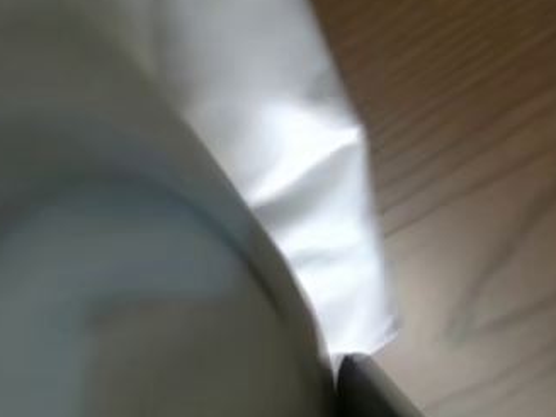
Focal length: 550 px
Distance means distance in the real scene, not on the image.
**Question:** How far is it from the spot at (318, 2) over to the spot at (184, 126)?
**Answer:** roughly 0.063 metres

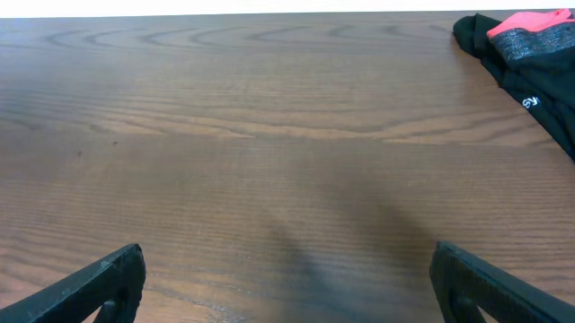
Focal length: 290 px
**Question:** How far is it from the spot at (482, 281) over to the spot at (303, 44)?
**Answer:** roughly 0.445 metres

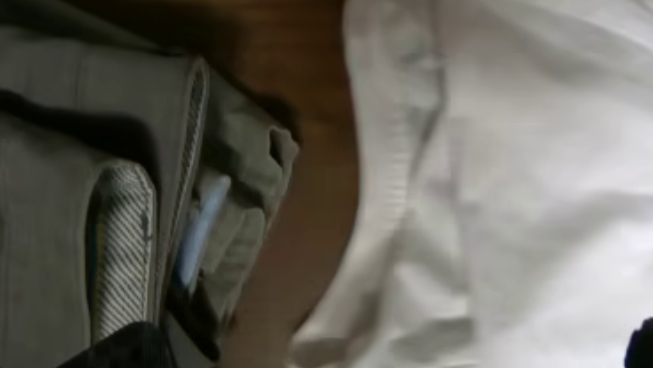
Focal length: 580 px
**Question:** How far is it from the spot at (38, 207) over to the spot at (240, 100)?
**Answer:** roughly 0.093 metres

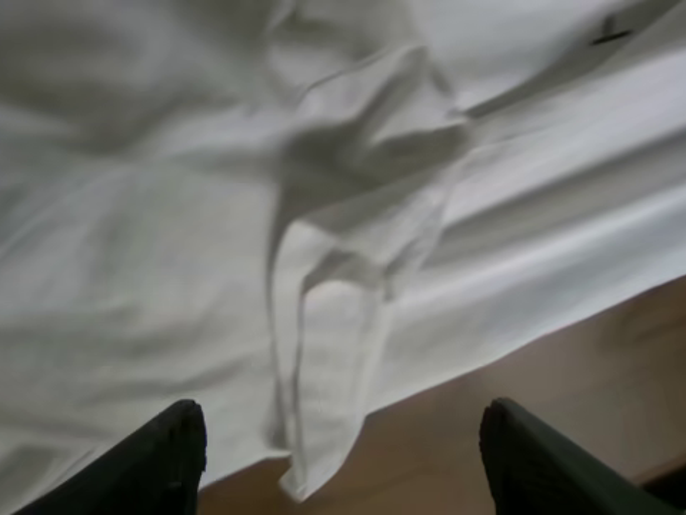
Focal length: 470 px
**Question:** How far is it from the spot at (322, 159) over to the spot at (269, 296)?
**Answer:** roughly 0.055 metres

